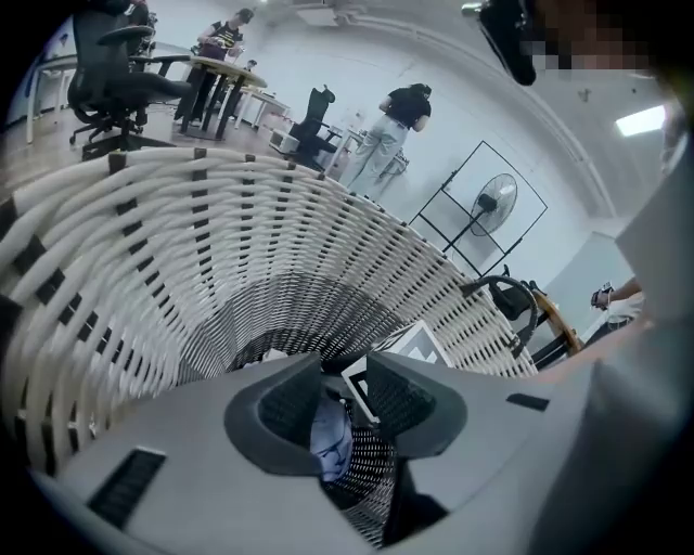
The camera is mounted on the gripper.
Which is further into the scene, the surface at (428, 177) or the surface at (422, 305)?
(1) the surface at (422, 305) (2) the surface at (428, 177)
2
Which is further into the scene, the surface at (387, 328) or the surface at (449, 139)?
(1) the surface at (387, 328) (2) the surface at (449, 139)
2
Which is further into the scene, the surface at (260, 248) or the surface at (375, 289)?
(1) the surface at (260, 248) (2) the surface at (375, 289)
2
